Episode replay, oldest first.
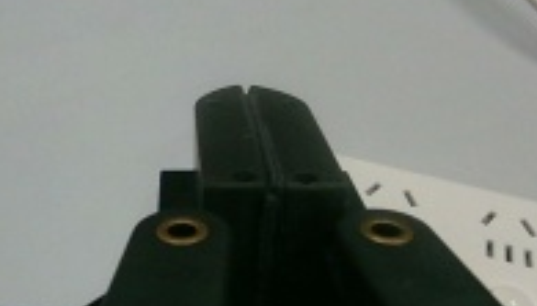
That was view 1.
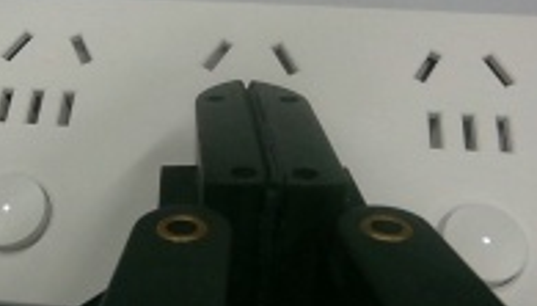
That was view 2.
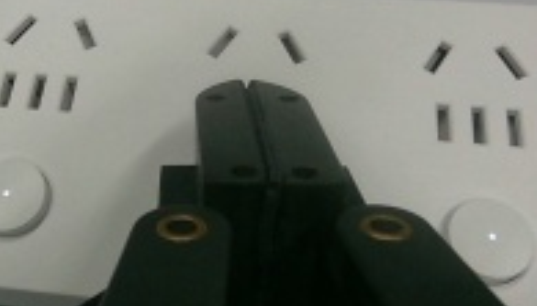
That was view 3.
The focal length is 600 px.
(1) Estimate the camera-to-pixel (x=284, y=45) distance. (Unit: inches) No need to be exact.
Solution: 5 inches
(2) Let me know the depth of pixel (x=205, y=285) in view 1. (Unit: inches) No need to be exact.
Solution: 3 inches
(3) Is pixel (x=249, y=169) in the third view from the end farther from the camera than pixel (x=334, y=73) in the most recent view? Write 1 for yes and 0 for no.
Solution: 0
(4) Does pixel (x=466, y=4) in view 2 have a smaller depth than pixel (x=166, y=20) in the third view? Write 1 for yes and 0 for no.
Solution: 0
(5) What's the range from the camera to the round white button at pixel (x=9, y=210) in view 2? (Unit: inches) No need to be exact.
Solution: 4 inches
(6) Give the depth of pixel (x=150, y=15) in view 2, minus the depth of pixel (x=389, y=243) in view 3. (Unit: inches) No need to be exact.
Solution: 2 inches
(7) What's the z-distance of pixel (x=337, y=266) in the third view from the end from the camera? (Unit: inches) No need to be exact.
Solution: 3 inches
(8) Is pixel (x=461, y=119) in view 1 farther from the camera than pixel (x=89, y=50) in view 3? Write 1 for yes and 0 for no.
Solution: 1
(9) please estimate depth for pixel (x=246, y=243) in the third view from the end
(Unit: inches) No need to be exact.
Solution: 3 inches
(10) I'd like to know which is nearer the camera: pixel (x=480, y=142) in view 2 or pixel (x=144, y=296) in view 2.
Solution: pixel (x=144, y=296) in view 2
